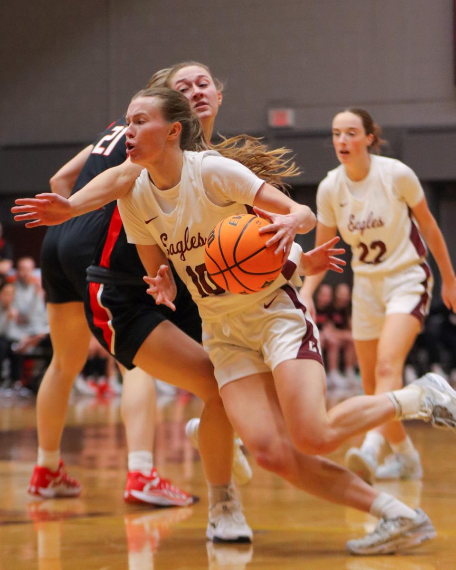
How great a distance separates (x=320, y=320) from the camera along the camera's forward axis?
18946 mm

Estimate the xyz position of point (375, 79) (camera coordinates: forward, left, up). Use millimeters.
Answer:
(21344, -2110, 2930)

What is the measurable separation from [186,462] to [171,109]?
380cm

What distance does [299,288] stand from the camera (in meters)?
13.3

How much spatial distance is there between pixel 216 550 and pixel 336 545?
42 cm

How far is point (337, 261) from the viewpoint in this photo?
5.25 meters

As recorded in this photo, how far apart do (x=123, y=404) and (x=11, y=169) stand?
17.2 m

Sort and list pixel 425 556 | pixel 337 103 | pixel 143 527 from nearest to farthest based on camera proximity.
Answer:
pixel 425 556 < pixel 143 527 < pixel 337 103

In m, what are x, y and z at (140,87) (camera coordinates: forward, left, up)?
(23.33, 1.36, 3.08)

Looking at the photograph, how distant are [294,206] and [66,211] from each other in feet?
2.46

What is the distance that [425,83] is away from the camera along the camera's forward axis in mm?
20977

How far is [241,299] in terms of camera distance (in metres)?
5.14

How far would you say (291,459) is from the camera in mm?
4990

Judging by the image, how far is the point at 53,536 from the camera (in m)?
5.54

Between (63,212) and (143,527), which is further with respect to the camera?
(143,527)

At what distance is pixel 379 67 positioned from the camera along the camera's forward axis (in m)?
21.3

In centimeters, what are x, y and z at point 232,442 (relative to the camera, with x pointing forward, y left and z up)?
(555, -2, -58)

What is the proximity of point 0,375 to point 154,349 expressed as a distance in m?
12.5

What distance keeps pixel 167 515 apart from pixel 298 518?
0.58 m

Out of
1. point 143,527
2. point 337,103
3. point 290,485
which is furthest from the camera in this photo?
point 337,103

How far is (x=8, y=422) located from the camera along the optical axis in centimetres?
1229

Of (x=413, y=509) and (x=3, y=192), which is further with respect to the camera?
(x=3, y=192)

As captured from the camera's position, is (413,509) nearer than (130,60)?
Yes
